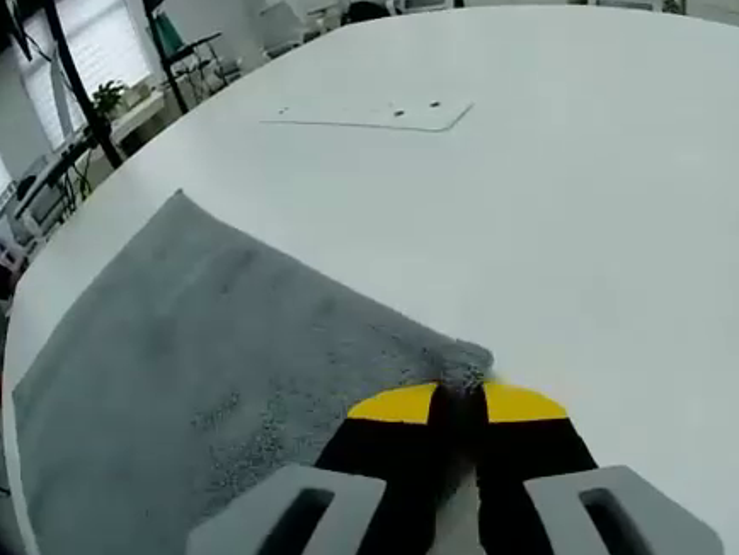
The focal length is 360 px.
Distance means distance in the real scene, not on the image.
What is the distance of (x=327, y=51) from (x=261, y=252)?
66.9 cm

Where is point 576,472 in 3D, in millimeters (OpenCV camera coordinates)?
(41, 45, 60)

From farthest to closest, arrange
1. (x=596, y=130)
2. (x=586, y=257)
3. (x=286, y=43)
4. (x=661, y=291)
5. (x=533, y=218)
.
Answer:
(x=286, y=43) > (x=596, y=130) > (x=533, y=218) > (x=586, y=257) > (x=661, y=291)

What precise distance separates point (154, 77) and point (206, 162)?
14.768 ft

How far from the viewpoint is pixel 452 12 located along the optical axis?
2.224ft

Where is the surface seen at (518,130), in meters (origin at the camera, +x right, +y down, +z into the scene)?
(0.111, -0.111, 0.239)

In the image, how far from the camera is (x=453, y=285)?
0.170m

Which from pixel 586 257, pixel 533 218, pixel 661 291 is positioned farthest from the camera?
pixel 533 218

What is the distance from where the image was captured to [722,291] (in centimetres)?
10.4

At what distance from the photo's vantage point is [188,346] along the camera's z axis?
7.64 inches

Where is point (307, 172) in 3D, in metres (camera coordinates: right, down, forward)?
(-0.056, -0.088, 0.299)

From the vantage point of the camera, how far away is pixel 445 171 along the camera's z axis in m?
0.233

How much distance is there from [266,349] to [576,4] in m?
2.715

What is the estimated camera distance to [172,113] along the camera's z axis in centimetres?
191.5

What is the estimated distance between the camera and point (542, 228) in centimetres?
17.1

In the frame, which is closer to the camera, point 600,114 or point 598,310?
point 598,310

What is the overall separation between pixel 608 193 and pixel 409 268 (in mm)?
123

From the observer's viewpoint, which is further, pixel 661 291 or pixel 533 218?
pixel 533 218

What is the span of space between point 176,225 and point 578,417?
0.345 m

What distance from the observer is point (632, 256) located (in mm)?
138

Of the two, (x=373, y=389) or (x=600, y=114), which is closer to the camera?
(x=373, y=389)

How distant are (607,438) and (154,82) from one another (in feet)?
16.330

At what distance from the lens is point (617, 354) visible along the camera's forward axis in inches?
4.56
